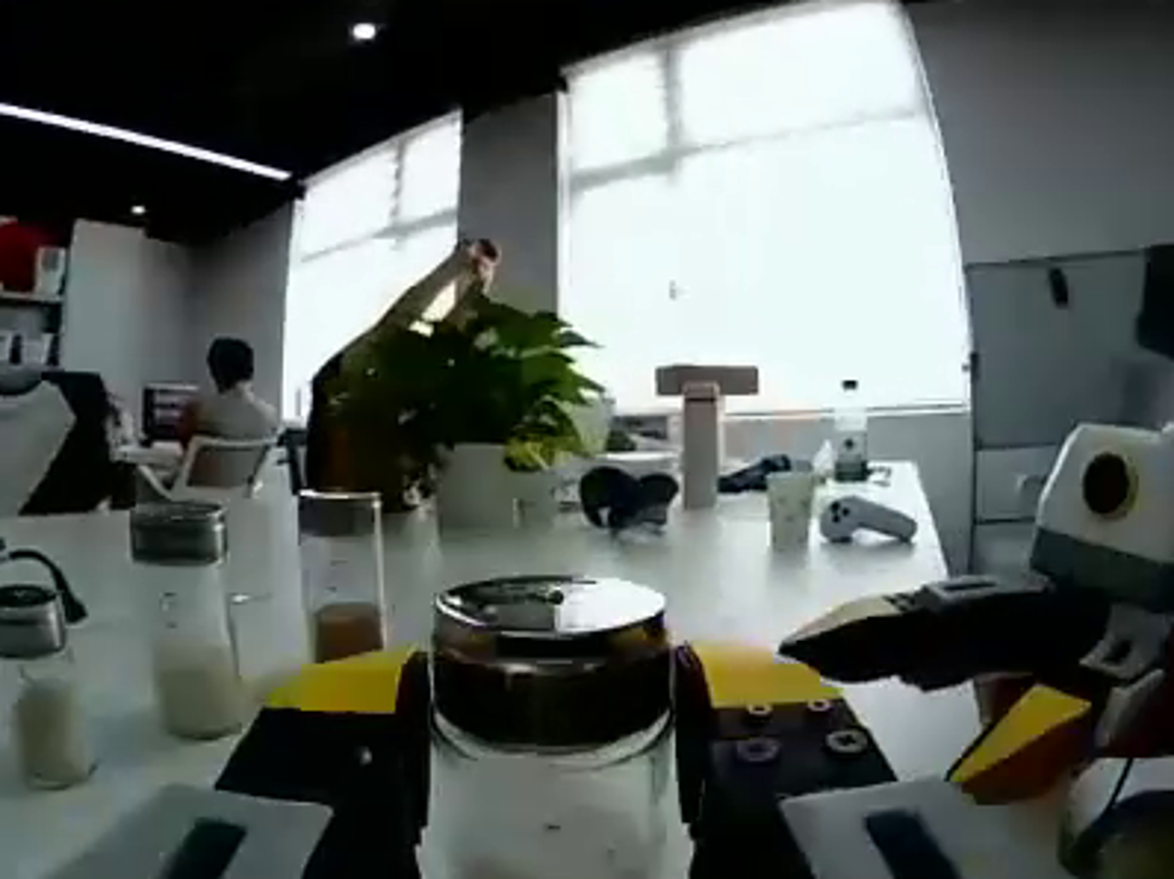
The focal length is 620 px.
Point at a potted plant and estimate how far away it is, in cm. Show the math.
Pixel: (461, 402)
Endpoints: (398, 330), (538, 470)
Apparent span = √((538 − 398)² + (470 − 330)²) = 198 px
Actual span ≈ 30.5 cm
Distance from the camera = focal length × actual span ÷ apparent span = 620 × 30.5 ÷ 198 = 95.5 cm
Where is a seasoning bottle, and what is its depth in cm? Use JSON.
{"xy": [178, 541], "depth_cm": 25.0}
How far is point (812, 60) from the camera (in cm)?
218.2
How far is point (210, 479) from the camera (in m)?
2.24
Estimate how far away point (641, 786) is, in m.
0.10
